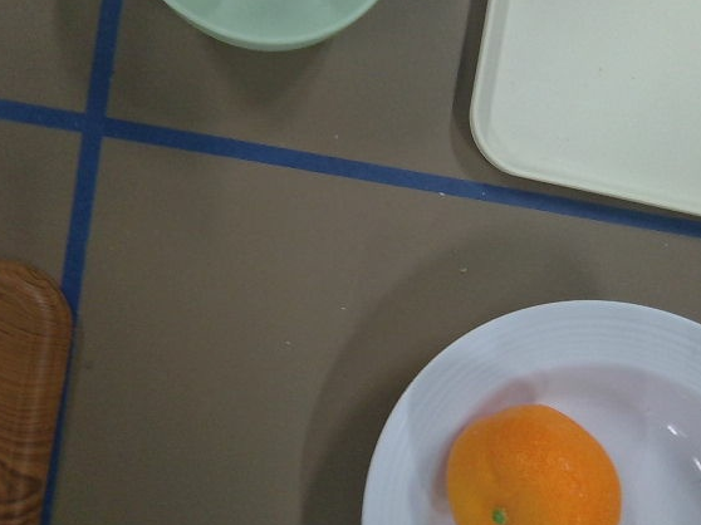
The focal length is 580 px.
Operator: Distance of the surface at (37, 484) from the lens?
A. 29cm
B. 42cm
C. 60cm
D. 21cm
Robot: A. 29cm
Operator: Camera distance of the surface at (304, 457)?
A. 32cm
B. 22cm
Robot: A. 32cm
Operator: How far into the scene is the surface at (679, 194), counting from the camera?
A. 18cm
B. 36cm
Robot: B. 36cm
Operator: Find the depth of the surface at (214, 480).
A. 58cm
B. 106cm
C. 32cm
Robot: C. 32cm
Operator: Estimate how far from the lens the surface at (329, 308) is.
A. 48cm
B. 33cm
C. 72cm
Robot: B. 33cm
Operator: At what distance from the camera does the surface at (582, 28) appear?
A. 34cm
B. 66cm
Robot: A. 34cm
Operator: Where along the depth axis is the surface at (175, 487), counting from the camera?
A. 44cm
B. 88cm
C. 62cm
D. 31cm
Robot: D. 31cm
